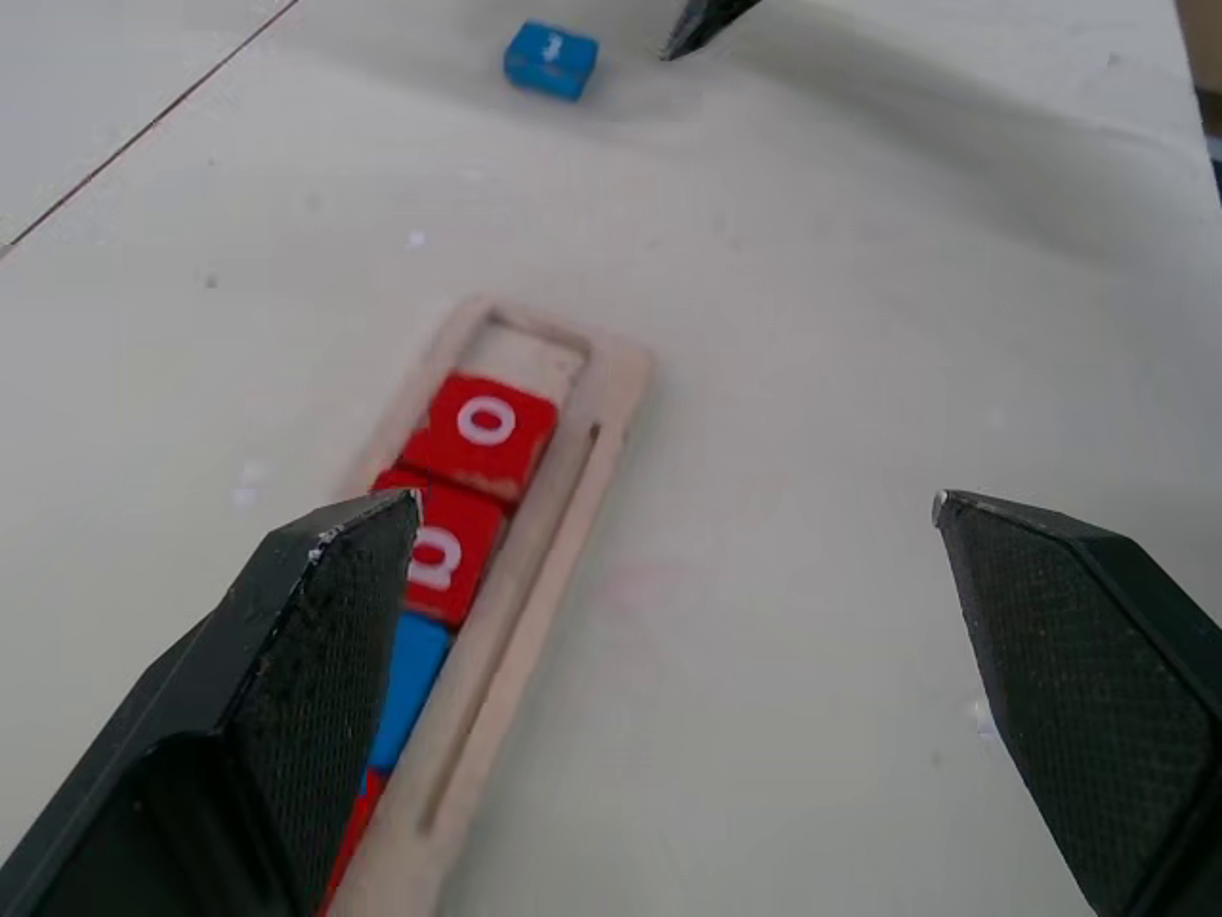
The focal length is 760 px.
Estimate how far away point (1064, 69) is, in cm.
36.2
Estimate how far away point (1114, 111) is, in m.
0.346
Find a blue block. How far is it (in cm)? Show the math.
Position in the image: (548, 58)
Endpoints: (509, 48), (591, 73)
Span in pixels = √((591 - 509)² + (73 - 48)²) = 86 px
Real span ≈ 3.2 cm
Depth = focal length · real span / span in pixels = 760 · 3.2 / 86 = 28.3 cm
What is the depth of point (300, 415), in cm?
20.0
